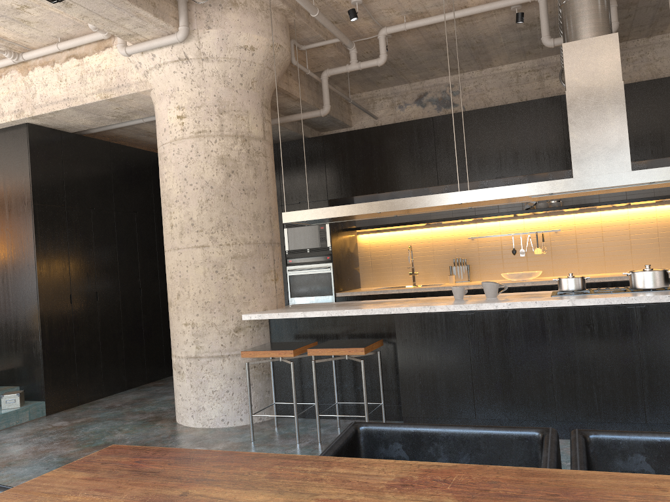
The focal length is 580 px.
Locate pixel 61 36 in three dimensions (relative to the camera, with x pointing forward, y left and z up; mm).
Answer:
(5482, 2587, 2025)

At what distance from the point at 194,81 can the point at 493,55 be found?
4087 mm

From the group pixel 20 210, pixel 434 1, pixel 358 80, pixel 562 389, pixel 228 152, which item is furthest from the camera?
pixel 358 80

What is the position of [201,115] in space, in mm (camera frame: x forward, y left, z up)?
(5013, 1156, 1173)

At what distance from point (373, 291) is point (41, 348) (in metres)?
3.80

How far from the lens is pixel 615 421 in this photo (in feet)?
12.5

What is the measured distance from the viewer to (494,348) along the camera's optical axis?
4.11 m

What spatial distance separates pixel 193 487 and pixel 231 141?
3937mm

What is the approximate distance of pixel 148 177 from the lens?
7.67 m

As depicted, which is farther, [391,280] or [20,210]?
[391,280]

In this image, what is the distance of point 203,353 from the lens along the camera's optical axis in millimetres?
4978

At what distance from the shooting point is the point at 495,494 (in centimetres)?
130

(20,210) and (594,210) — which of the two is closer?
(20,210)

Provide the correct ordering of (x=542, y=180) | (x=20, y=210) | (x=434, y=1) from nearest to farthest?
(x=434, y=1)
(x=20, y=210)
(x=542, y=180)

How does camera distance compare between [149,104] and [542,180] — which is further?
[542,180]

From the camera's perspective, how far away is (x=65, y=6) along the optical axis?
13.8 ft

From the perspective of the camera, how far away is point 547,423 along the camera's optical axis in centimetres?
399

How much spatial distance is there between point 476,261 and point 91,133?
201 inches

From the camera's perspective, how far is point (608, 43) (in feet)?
13.4

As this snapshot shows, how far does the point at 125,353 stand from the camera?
7002 mm

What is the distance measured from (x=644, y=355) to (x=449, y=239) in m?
4.33

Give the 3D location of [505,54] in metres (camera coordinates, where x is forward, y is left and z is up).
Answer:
(7.31, -2.15, 2.48)

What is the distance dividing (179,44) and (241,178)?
1.21 metres
